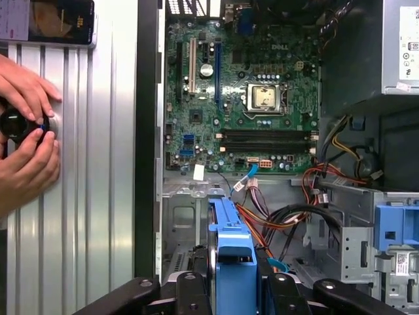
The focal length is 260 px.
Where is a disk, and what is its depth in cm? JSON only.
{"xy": [231, 252], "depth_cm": 13.3}
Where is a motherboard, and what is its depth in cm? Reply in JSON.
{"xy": [249, 98], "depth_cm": 41.8}
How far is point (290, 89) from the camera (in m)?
0.422
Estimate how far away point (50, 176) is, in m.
0.414
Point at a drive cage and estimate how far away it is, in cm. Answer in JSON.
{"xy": [234, 265], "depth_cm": 13.0}
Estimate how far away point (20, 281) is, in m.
0.436
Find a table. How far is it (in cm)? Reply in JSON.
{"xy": [99, 164], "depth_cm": 43.7}
